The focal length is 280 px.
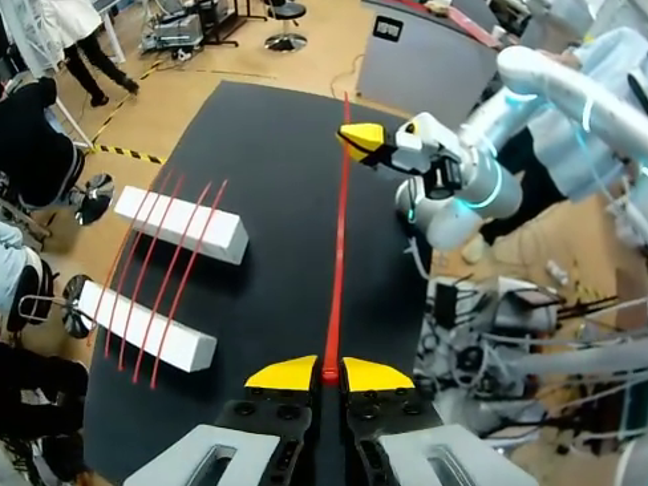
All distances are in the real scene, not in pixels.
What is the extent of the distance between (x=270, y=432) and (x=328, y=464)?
540 millimetres

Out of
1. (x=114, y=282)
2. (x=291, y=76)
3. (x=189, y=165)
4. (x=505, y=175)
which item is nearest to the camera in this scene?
(x=505, y=175)

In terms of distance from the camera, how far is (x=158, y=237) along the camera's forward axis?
535 millimetres

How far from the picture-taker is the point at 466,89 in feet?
4.635

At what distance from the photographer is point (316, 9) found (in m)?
2.320

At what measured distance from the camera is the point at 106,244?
4.260 feet

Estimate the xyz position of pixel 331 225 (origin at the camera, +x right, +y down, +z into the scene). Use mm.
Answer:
(16, -39, 607)

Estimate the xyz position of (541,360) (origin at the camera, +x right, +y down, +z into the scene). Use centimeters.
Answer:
(85.5, 47.5, 79.8)

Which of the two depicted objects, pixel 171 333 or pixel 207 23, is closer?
pixel 171 333

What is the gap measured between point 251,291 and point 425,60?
1.619 meters

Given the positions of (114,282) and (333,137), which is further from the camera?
(333,137)

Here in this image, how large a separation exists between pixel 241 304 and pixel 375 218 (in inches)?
13.46

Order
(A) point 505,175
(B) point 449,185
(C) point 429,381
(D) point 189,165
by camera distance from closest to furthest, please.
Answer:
(B) point 449,185 < (A) point 505,175 < (D) point 189,165 < (C) point 429,381

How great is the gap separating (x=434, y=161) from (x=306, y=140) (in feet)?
1.324

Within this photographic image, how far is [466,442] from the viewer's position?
0.152 ft

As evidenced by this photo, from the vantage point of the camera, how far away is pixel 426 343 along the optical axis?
45.72 inches

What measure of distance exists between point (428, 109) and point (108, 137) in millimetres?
2359

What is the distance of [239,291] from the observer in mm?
539

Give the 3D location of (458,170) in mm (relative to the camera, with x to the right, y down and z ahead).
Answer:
(192, -103, 360)

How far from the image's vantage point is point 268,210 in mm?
604

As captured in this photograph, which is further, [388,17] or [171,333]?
[388,17]

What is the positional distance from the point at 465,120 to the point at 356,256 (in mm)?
1646

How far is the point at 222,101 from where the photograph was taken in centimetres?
71.0
